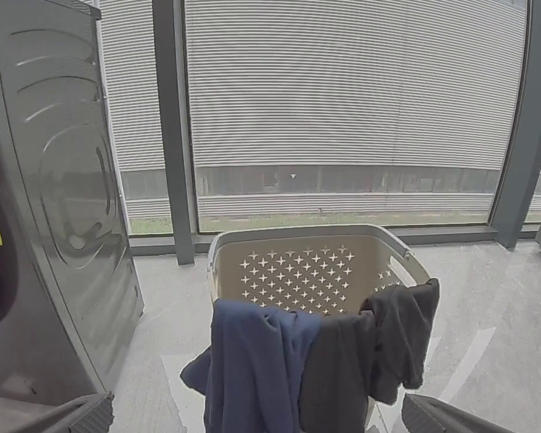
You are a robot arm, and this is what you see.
What's the range from the camera to the point at (219, 216) in inches?
50.4
Which is farther from the spot the photo was taken from, the point at (49, 368) or the point at (52, 49)?
point at (49, 368)
Please determine whether the point at (469, 43) is closer to the camera than the point at (272, 300). (Y/N)
N
Give me the range from the camera to the point at (3, 40). Measure in inches.
12.0
